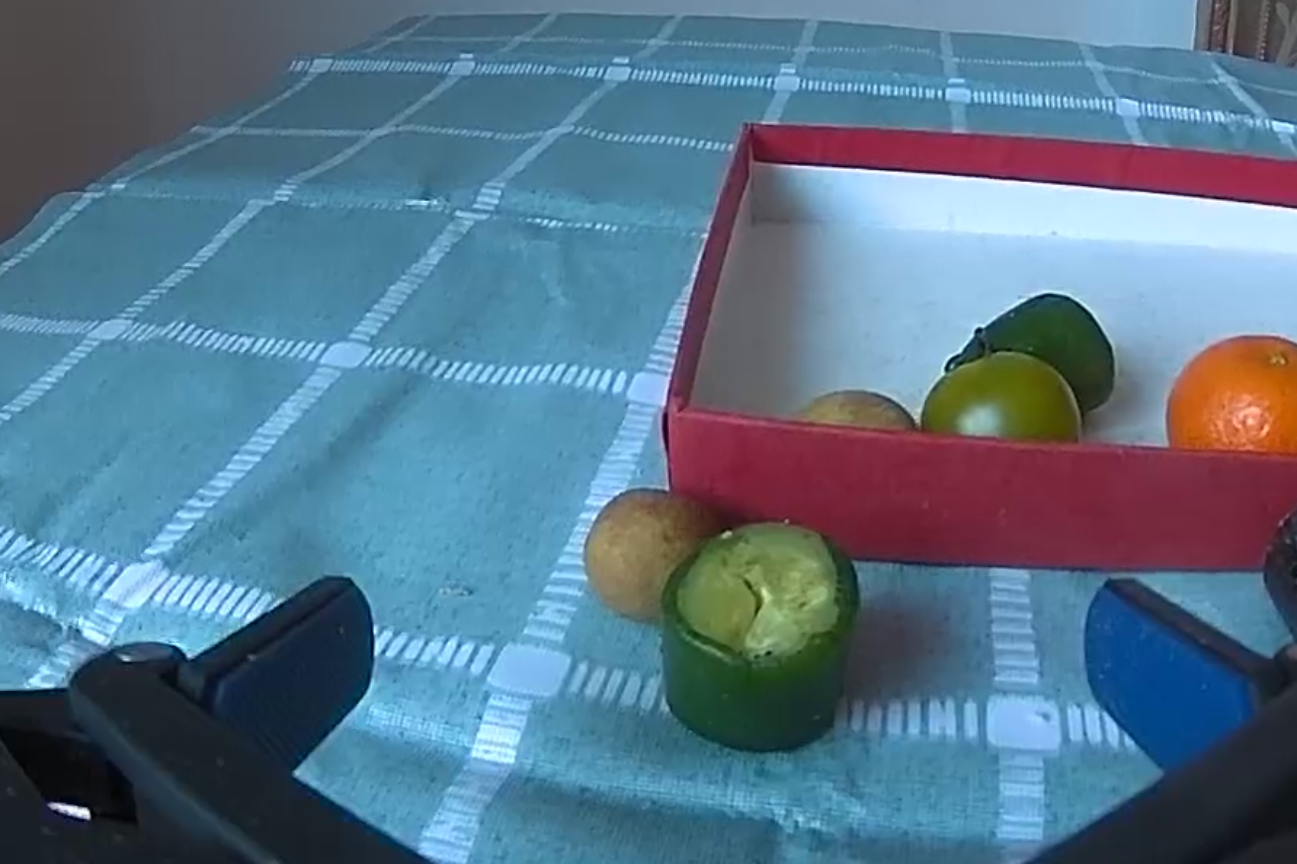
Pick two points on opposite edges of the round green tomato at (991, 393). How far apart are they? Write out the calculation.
Actual size ≈ 3.2 cm
Edges: (931, 390), (1076, 399)
Size in pixels = √((1076 − 931)² + (399 − 390)²) = 145 px
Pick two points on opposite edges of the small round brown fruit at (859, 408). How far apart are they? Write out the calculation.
Actual size ≈ 2.2 cm
Edges: (805, 405), (908, 412)
Size in pixels = √((908 − 805)² + (412 − 405)²) = 103 px
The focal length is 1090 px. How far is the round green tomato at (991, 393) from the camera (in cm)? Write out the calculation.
Distance = focal length × actual size / size in pixels = 1090 × 3.2 / 145 = 24.1 cm
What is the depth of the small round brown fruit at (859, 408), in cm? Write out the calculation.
Distance = focal length × actual size / size in pixels = 1090 × 2.2 / 103 = 23.3 cm
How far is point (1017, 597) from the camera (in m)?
0.212
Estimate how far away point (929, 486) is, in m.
0.208
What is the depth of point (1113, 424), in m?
0.264
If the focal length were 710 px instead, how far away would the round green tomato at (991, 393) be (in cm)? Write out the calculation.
Distance = focal length × actual size / size in pixels = 710 × 3.2 / 145 = 15.7 cm
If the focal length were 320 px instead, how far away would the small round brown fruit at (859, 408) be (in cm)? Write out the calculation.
Distance = focal length × actual size / size in pixels = 320 × 2.2 / 103 = 6.8 cm
